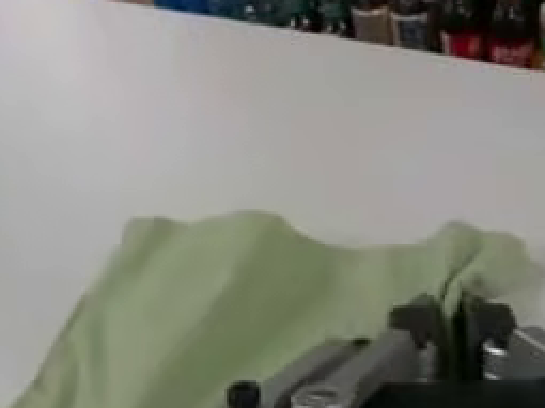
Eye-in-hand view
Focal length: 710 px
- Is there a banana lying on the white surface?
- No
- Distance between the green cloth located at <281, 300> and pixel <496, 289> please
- 2.9 inches
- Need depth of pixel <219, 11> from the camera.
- 48.3 inches
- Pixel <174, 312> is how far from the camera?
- 9.6 inches
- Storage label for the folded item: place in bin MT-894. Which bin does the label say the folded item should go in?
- MT-894
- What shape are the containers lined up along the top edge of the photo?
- Roughly cylindrical, like bottles
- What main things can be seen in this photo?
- A green cloth, a white surface, a row of bottles and a gripper
